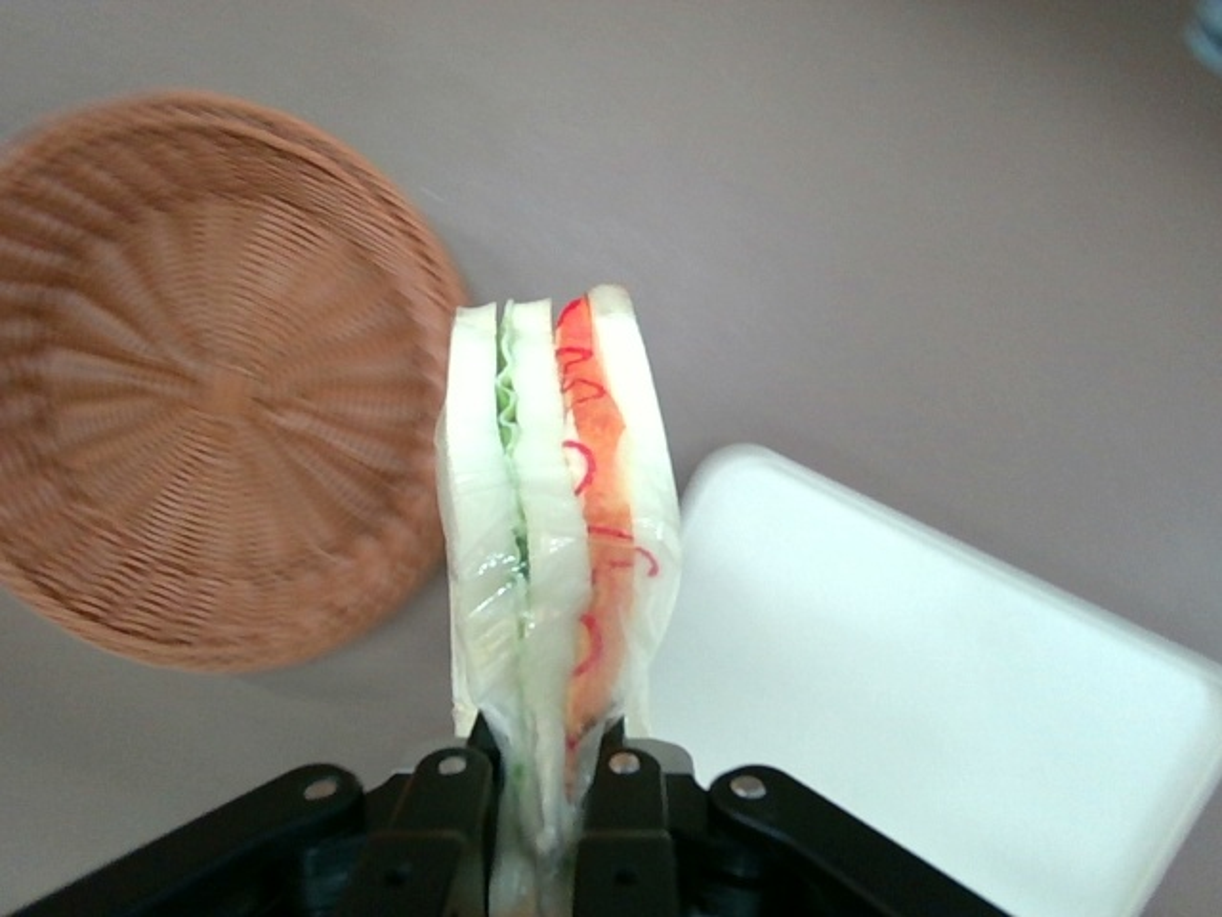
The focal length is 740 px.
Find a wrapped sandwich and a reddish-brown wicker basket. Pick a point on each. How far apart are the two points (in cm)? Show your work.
Wrapped sandwich: pixel (554, 516), depth ≈ 16.1 cm
Reddish-brown wicker basket: pixel (203, 381), depth ≈ 41.6 cm
Difference across the image ≈ 22.8 cm
Depth difference = 41.6 − 16.1 = 25.5 cm
Distance = √(difference across the image² + depth difference²) = √(22.8² + 25.5²) = 34.2 cm
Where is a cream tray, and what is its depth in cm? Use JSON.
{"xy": [898, 669], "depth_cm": 45.8}
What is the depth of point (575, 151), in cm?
42.3
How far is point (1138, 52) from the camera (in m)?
0.43
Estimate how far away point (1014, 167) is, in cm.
43.1
